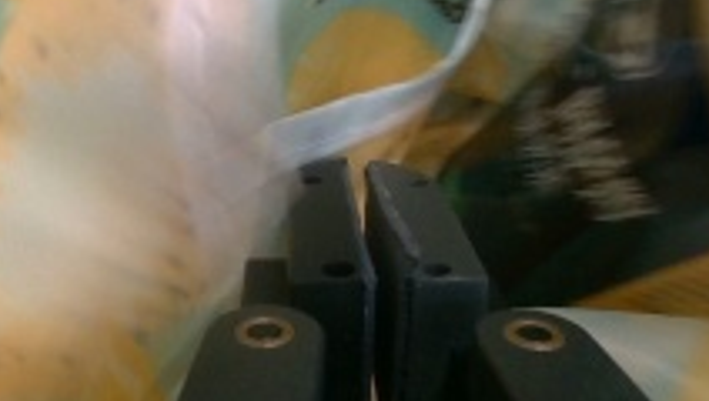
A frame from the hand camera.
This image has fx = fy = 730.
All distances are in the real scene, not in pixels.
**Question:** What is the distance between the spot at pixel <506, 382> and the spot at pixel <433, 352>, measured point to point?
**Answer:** ~1.6 cm

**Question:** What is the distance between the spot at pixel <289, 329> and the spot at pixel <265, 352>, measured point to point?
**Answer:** ~0.4 cm

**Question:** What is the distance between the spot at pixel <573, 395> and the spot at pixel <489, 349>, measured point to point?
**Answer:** ~1.0 cm

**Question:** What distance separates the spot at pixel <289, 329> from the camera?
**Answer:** ~7.5 cm

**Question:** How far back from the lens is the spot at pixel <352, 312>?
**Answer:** ~8.3 cm

